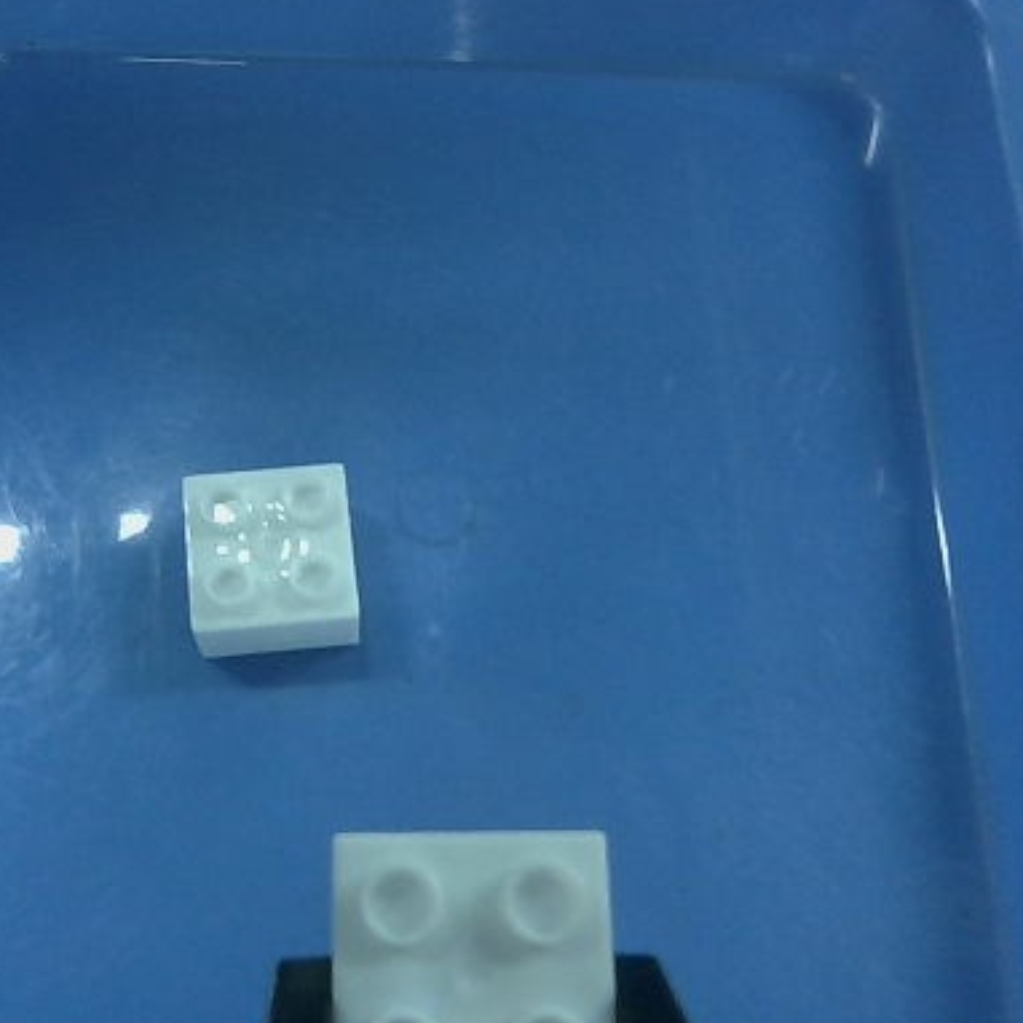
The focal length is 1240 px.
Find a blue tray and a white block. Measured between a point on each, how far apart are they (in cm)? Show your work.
Blue tray: pixel (665, 277), depth: about 28.1 cm
White block: pixel (472, 935), depth: about 14.0 cm
Offset in the image plane: about 12.1 cm
Depth offset = 28.1 - 14.0 = 14.1 cm
Distance = sqrt(offset in the image plane^2 + depth offset^2) = sqrt(12.1^2 + 14.1^2) = 18.6 cm
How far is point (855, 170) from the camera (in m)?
0.291
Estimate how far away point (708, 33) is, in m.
0.291
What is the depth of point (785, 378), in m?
0.273
